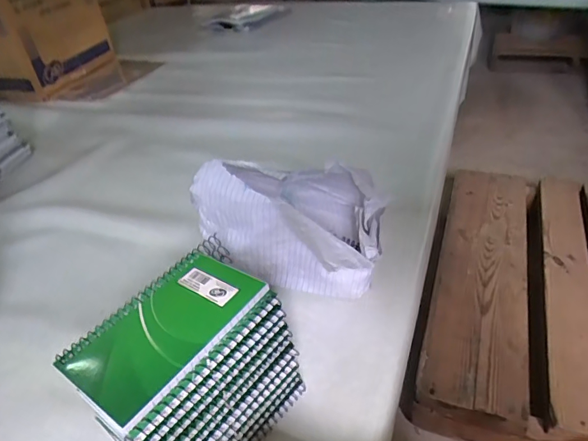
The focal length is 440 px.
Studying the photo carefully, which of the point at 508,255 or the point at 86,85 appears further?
the point at 508,255

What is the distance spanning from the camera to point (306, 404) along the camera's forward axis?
36.7 cm

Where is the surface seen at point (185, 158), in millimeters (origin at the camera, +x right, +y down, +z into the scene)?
(-182, -104, 735)

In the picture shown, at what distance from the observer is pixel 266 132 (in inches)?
32.07

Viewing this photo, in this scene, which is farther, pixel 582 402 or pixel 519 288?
pixel 519 288

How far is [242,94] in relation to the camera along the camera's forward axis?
995 millimetres

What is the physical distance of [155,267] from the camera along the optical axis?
0.522 meters

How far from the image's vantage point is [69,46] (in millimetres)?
1055

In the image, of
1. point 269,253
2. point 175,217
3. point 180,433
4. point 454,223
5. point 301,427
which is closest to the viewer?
point 180,433

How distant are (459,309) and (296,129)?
2.407 ft

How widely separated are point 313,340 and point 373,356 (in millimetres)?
58

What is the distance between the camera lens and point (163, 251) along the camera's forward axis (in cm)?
53.7

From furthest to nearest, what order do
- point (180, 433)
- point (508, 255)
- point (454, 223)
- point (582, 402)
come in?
point (454, 223), point (508, 255), point (582, 402), point (180, 433)

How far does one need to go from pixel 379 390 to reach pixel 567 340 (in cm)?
95.6

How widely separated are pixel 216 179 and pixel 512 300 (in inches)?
41.98

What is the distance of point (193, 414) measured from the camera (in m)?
0.284

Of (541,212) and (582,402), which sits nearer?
(582,402)

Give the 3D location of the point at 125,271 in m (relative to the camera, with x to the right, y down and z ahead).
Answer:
(-0.201, 0.062, 0.523)

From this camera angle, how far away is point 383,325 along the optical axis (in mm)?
418

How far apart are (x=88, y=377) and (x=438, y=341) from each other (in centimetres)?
101.4

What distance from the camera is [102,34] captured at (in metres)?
1.140

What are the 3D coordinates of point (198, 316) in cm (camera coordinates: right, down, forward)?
(-6.7, 6.8, 30.9)

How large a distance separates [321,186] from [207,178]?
143mm
